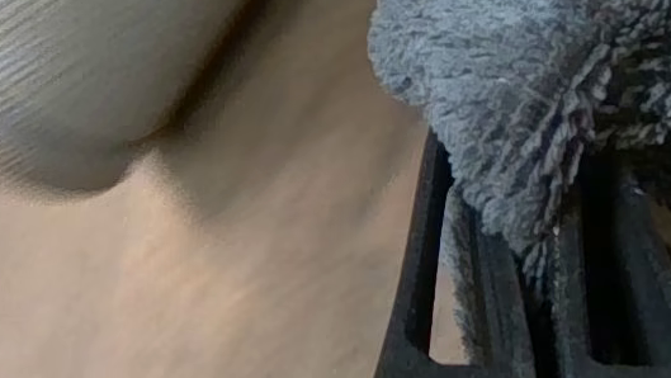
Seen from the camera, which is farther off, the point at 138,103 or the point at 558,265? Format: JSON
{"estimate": "point at 138,103"}
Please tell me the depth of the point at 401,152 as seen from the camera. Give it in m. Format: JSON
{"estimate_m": 0.294}
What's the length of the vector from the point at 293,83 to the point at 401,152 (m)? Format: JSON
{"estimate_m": 0.054}
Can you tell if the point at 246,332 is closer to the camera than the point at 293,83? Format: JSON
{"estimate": false}
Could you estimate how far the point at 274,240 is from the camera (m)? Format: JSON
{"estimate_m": 0.348}
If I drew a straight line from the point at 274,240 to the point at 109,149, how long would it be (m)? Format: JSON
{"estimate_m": 0.079}
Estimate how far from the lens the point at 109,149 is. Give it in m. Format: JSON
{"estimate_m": 0.304}
